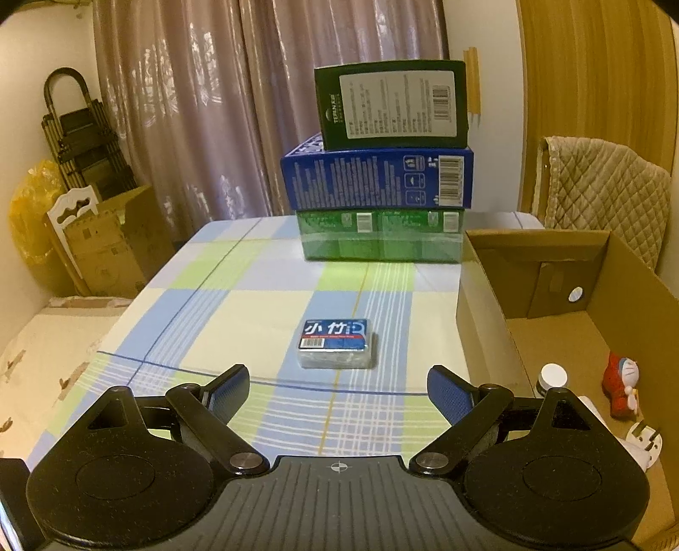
Compared with the small blue-labelled packet, is the cardboard box near (x=121, y=247) down or up in the picture? -> up
Is the small blue-labelled packet too wide for fingers limited to a 15cm opening? -> No
which direction does the cardboard box near (x=121, y=247) need to be dragged to reach the small blue-labelled packet, right or left? -> right
If someone dragged the small blue-labelled packet to the cardboard box near (x=121, y=247), would that drag bring the object closer to the camera or farther from it? -> farther
